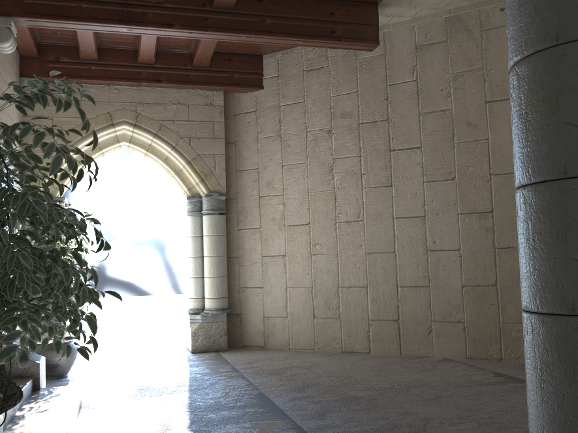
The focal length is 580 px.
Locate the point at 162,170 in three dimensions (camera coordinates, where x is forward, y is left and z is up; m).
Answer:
(8.21, 1.80, 0.65)

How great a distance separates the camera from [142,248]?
8.04 meters

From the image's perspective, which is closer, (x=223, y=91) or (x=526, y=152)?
(x=526, y=152)

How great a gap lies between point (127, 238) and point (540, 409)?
747cm

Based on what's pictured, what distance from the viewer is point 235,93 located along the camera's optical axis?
22.3 feet

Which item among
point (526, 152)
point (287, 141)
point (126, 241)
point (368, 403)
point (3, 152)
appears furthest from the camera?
point (126, 241)

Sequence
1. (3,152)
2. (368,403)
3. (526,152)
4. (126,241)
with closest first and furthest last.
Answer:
(526,152) → (3,152) → (368,403) → (126,241)

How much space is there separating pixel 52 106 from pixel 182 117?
1359 millimetres

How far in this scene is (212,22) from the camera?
16.4 feet

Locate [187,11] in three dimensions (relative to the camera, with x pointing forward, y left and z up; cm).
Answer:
(493, 86, 174)

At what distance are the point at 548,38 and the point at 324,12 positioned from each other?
4526 millimetres

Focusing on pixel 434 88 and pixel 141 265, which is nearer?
pixel 434 88

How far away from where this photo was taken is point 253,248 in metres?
6.57

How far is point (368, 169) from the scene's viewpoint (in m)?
5.95

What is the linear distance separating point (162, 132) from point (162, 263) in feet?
7.71

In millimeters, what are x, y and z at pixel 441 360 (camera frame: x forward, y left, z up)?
(5314, -1407, -1333)

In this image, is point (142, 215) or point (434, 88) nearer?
point (434, 88)

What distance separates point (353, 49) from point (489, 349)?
3.06 m

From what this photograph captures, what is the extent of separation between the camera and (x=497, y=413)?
11.3 ft

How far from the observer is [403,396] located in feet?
13.0

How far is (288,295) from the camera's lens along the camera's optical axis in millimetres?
6315

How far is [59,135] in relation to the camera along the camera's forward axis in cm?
186

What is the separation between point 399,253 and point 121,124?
129 inches
